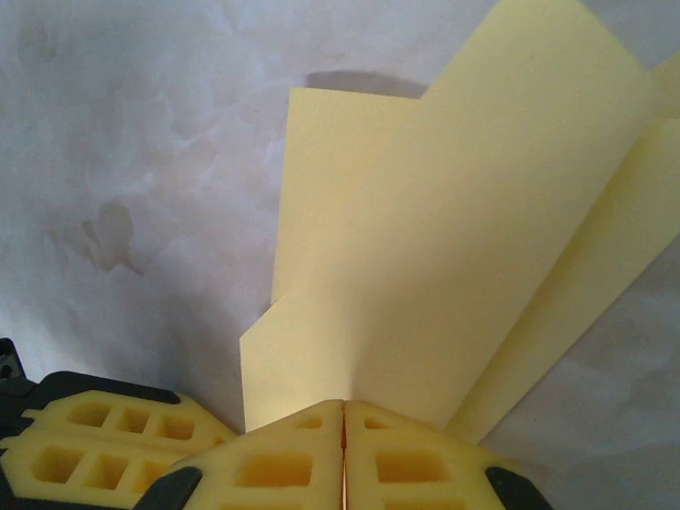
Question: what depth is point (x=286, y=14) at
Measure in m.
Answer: Roughly 0.098 m from the viewpoint.

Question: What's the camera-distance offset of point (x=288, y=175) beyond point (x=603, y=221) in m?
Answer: 0.037 m behind.

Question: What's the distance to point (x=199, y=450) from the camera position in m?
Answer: The camera is 0.120 m from point (x=199, y=450).

